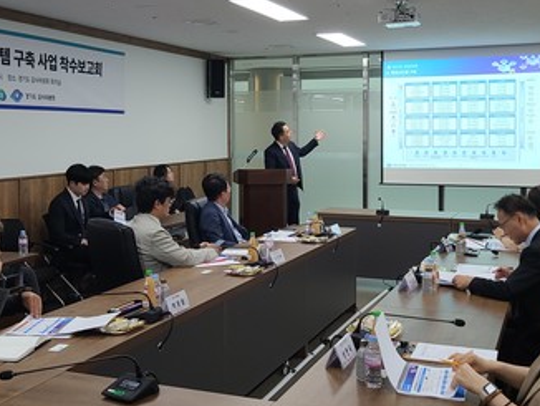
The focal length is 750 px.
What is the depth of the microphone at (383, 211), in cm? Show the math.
Opposite edges: (379, 196), (379, 226)
Actual span parallel to the image plane ≈ 32.6 cm
Span in pixels = 226 - 196 = 30 px
Distance from the camera = focal length * actual span / span in pixels = 750 * 32.6 / 30 = 815.0 cm
